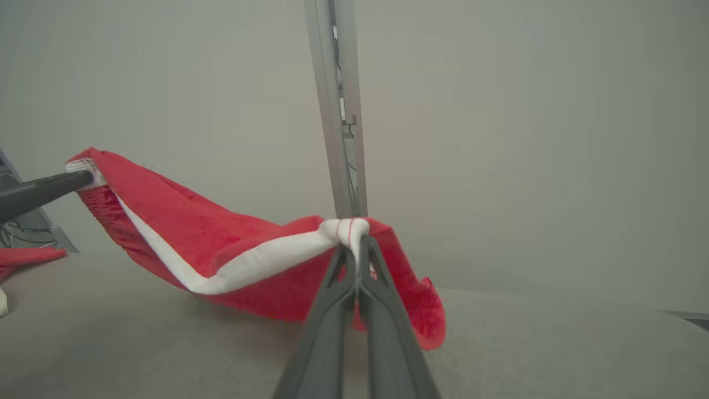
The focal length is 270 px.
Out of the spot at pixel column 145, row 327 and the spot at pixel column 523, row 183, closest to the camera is the spot at pixel column 145, row 327.
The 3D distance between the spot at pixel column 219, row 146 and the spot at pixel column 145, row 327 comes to 38.0cm.
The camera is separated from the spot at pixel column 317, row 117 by 50.8cm.
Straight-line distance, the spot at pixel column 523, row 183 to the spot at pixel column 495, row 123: 12.4cm.
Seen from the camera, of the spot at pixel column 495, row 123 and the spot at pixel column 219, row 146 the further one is the spot at pixel column 219, row 146.
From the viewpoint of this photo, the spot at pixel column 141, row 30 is 48.8cm away.
